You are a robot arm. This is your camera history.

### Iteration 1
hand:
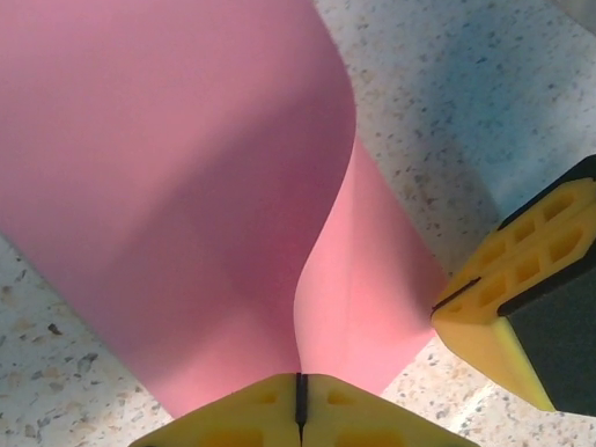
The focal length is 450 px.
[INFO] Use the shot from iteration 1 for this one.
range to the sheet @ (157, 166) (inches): 4.9

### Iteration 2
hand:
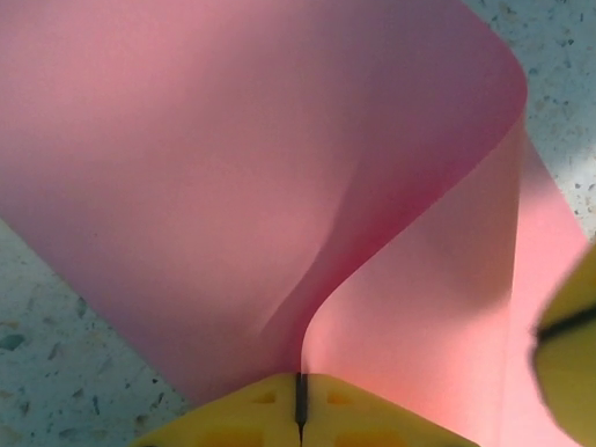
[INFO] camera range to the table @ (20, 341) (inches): 3.1
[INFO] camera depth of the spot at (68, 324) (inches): 3.2
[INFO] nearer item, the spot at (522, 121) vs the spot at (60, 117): spot at (60, 117)

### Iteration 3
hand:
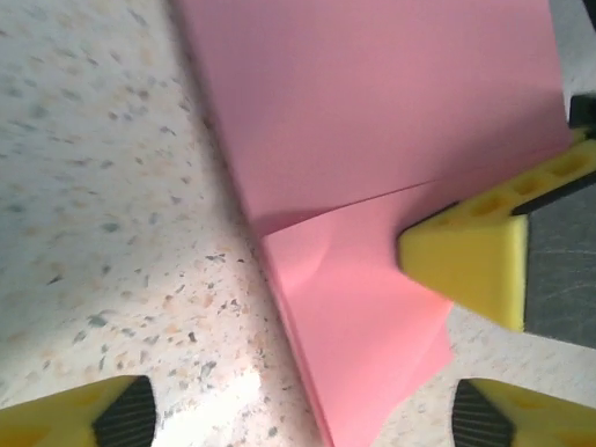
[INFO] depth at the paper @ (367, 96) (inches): 5.5
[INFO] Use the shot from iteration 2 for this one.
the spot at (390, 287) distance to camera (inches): 3.9

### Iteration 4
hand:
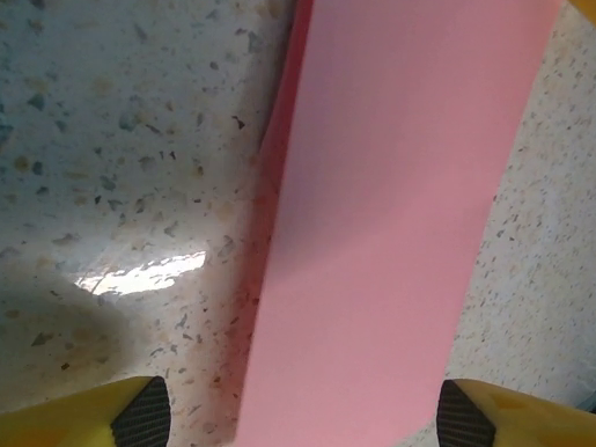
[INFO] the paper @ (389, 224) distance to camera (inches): 5.2
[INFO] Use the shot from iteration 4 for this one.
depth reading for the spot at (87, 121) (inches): 2.9
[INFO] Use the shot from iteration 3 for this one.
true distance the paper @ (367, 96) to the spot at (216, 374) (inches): 4.0
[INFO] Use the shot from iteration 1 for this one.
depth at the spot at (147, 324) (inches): 4.9
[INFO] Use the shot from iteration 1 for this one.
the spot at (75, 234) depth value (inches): 4.6
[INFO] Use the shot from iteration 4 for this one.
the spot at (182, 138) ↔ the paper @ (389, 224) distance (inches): 2.7
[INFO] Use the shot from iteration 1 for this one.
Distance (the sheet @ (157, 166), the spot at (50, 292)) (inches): 1.7
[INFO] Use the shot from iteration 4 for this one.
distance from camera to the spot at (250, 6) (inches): 3.3
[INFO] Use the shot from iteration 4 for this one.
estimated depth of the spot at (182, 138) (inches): 3.4
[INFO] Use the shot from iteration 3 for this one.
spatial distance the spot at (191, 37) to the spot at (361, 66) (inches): 2.1
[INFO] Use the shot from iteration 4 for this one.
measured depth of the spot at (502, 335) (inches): 8.8
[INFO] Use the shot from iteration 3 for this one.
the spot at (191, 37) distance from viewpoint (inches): 5.5
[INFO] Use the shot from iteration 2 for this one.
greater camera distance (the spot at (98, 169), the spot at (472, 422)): spot at (472, 422)
